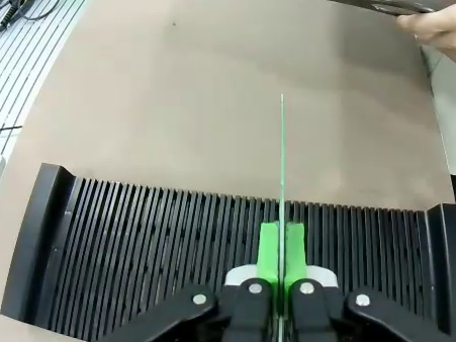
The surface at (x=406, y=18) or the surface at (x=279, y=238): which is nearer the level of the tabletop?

surface at (x=406, y=18)

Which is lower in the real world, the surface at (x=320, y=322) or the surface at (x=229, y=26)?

surface at (x=229, y=26)

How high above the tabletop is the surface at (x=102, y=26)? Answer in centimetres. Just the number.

0.0

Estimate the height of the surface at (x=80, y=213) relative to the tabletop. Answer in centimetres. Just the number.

2.2

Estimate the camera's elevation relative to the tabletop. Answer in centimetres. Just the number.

38.1

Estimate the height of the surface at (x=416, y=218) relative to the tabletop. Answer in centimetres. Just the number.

2.0

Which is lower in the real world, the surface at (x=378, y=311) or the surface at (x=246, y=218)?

surface at (x=246, y=218)

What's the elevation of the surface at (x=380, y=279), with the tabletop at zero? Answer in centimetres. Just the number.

2.0

